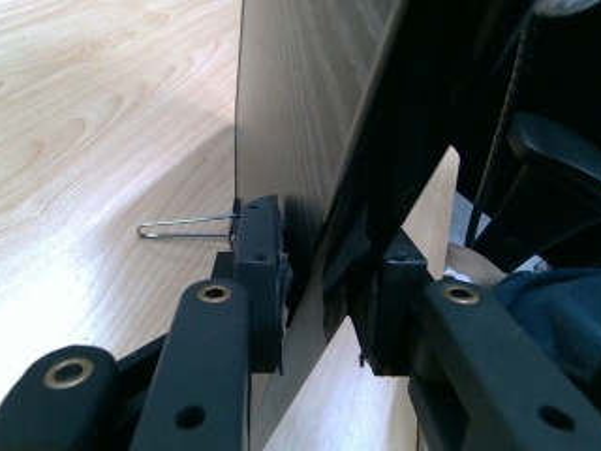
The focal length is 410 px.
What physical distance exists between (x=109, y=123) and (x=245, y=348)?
1.066 ft

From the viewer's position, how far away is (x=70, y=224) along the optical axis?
0.263m

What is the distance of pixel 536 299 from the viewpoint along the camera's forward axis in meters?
0.348

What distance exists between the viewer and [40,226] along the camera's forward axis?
0.252 m

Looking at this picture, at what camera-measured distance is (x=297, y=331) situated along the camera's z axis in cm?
9.9

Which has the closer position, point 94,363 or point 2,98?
point 94,363

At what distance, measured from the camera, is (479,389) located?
5.6 cm

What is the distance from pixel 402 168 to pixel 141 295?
0.233m

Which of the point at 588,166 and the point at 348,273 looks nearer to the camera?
the point at 348,273

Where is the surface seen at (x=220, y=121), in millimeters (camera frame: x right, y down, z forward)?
(-80, -103, 400)

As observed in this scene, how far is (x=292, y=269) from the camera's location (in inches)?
3.86

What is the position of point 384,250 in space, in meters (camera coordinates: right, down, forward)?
(0.016, 0.005, 0.080)

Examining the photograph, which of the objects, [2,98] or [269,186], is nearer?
[269,186]

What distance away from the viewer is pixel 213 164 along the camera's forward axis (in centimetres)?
35.9

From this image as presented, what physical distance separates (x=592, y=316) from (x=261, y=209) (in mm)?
308

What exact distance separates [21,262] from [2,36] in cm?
22.4

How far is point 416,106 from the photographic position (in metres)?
0.060

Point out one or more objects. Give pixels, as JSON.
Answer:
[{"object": "board", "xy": [295, 141]}, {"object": "small wire paper clip", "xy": [183, 226]}]
